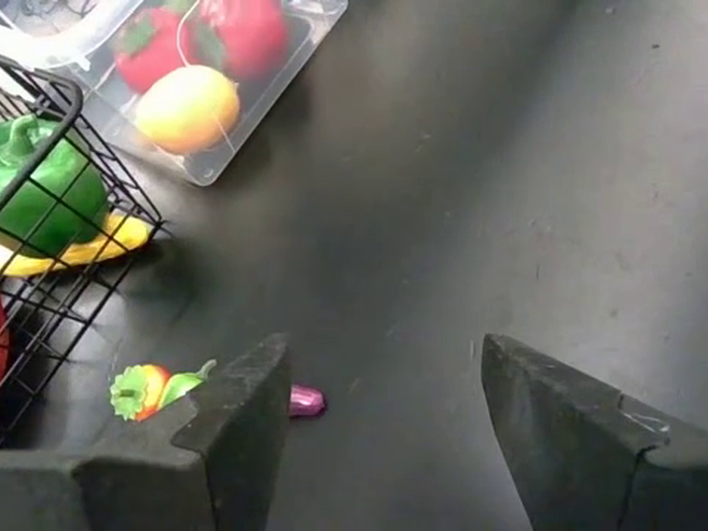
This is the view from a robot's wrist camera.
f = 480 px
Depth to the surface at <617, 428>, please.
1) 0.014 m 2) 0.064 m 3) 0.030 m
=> 2) 0.064 m
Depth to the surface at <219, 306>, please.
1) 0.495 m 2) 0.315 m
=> 2) 0.315 m
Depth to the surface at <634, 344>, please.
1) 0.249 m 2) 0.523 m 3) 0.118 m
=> 1) 0.249 m
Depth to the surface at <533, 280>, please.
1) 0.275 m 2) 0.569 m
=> 1) 0.275 m
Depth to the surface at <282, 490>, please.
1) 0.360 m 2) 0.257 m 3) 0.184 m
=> 2) 0.257 m
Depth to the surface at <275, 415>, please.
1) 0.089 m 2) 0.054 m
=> 1) 0.089 m
